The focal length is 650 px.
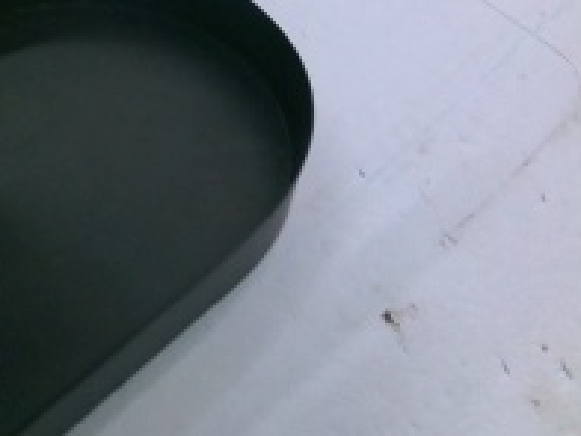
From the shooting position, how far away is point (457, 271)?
0.228 m

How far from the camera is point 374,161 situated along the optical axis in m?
0.248

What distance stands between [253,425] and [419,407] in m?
0.051

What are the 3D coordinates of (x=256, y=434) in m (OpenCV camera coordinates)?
(-0.010, 0.062, 0.183)

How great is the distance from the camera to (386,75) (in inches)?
10.84

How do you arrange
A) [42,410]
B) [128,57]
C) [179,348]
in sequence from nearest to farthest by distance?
[42,410] < [179,348] < [128,57]

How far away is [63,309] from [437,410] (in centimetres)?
11.7

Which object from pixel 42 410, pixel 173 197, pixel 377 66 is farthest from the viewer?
pixel 377 66

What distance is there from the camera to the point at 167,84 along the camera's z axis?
247 millimetres

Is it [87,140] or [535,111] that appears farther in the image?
[535,111]

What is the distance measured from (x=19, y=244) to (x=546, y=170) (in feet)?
0.654

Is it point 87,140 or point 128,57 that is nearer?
point 87,140

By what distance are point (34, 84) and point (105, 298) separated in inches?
3.68

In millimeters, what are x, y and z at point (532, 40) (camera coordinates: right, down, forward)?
(111, -82, 307)

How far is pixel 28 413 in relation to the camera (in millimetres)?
172

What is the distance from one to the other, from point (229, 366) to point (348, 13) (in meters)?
0.175

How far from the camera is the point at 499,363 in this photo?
21.1cm

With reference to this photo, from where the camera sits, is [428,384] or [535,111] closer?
[428,384]

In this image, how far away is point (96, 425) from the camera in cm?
17.5

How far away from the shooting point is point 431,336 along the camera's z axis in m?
0.212

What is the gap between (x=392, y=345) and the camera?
20.7 centimetres

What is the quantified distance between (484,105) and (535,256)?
0.073 m

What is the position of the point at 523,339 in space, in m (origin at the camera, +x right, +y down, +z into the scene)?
(0.076, 0.040, 0.218)
